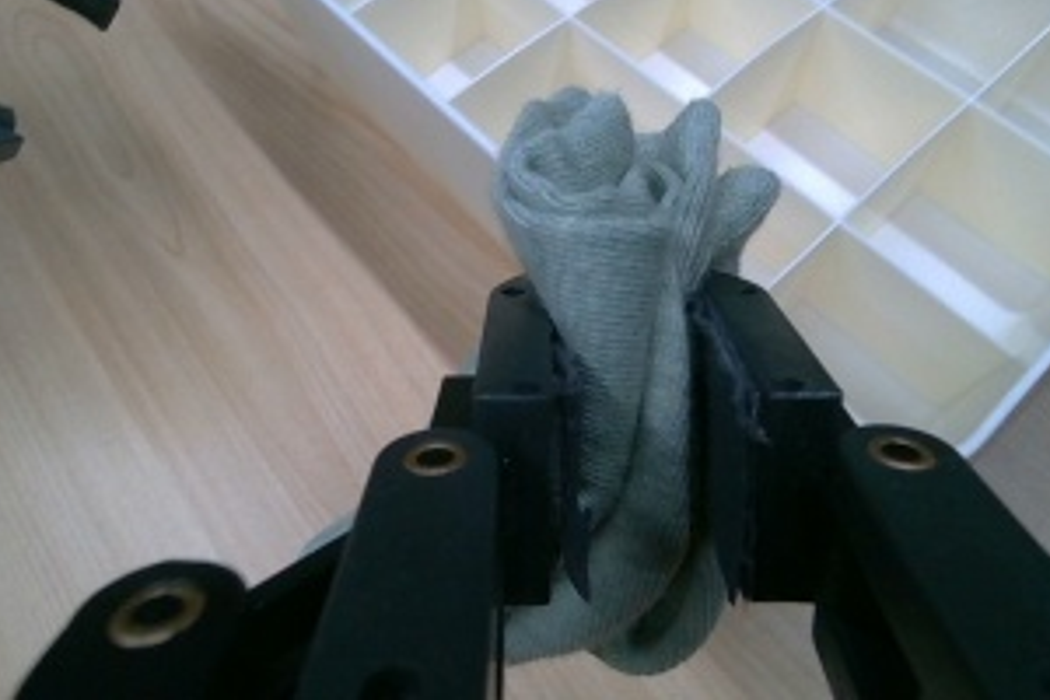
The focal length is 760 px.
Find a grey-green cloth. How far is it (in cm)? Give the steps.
Pixel: (624, 218)
Endpoints: (588, 649), (641, 134)
Span in pixels = sqrt((641 - 588)^2 + (649 - 134)^2) = 518 px
Actual span ≈ 6.4 cm
Distance from the camera = focal length * actual span / span in pixels = 760 * 6.4 / 518 = 9.4 cm
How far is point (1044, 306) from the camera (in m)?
0.242
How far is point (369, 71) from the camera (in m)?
0.246
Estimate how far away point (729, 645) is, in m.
0.211
